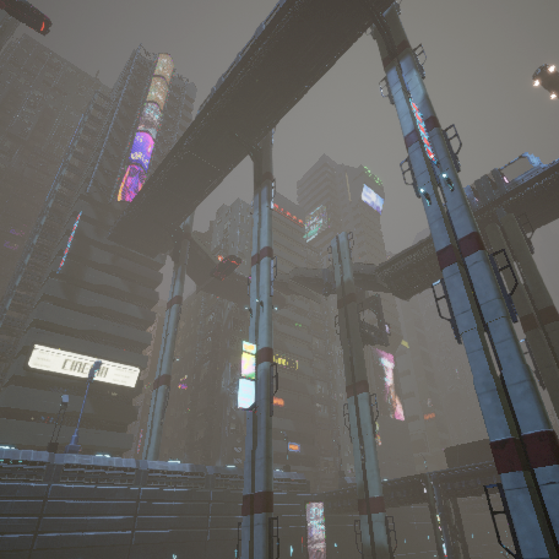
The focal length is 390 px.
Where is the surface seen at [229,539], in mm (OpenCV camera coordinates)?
(-3992, 21733, 32214)

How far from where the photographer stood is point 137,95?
68.4m

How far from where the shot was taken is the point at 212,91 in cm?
3901

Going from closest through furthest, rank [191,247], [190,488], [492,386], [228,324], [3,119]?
1. [492,386]
2. [190,488]
3. [191,247]
4. [228,324]
5. [3,119]

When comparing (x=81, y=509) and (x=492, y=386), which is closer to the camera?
(x=492, y=386)

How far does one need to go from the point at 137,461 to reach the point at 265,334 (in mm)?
15279

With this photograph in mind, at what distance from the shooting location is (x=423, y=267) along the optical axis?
1390 inches

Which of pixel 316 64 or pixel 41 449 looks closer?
pixel 316 64

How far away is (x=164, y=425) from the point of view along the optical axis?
61.8 m

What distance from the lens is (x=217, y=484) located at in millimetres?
34451

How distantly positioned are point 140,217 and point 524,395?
44.5 meters

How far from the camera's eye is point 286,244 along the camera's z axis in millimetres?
73145

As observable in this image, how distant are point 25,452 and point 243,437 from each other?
29.1 metres

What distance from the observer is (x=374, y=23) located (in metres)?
29.7

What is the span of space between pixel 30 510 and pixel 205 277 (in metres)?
32.3

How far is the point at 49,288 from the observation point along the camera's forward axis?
44.7 m

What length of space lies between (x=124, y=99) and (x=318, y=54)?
144 ft

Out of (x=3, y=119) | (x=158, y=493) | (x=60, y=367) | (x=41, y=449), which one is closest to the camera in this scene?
(x=158, y=493)

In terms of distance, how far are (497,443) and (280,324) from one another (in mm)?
49544

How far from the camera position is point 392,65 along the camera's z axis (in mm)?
27760

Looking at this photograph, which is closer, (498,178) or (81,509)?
(81,509)

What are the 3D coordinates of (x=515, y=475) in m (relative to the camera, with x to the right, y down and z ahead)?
(8.18, 6.78, 12.47)

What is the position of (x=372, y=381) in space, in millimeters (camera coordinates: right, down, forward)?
(18410, 20216, 74550)
